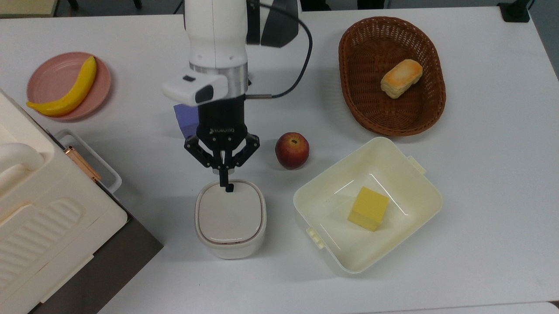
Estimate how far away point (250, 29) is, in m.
0.611
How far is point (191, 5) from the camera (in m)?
0.522
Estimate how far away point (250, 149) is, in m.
0.664
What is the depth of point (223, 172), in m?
0.695
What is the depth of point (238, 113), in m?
0.614
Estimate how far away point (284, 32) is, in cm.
61.5
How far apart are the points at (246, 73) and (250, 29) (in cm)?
7.8
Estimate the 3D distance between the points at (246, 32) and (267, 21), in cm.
6.2
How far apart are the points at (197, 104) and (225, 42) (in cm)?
9.4
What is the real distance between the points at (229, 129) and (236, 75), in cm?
9.1
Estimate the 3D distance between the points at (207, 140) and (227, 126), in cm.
5.6
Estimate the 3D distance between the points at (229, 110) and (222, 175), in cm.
13.8
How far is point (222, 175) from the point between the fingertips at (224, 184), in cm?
3.0
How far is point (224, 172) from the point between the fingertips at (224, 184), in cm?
3.5
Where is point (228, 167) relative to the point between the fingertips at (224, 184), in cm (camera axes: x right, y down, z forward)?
1.2, -3.1, -3.2
